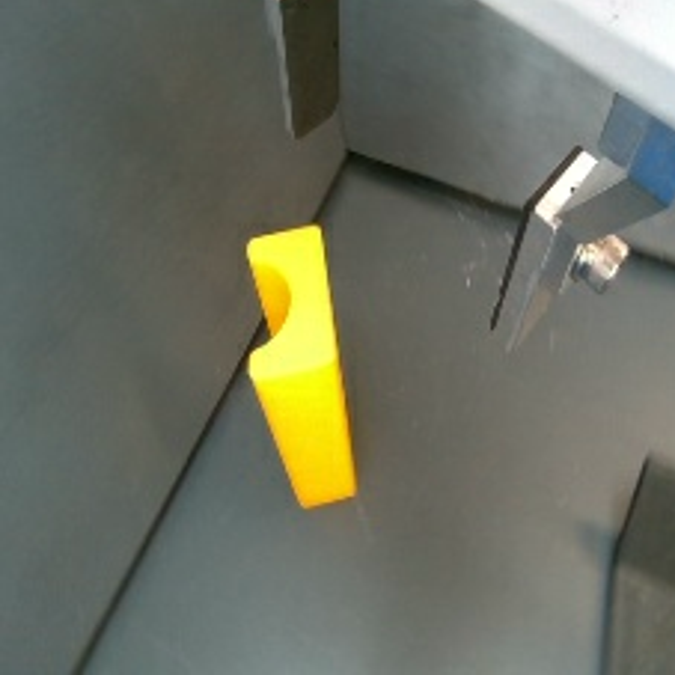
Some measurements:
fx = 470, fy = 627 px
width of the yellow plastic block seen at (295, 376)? 2.8 centimetres.
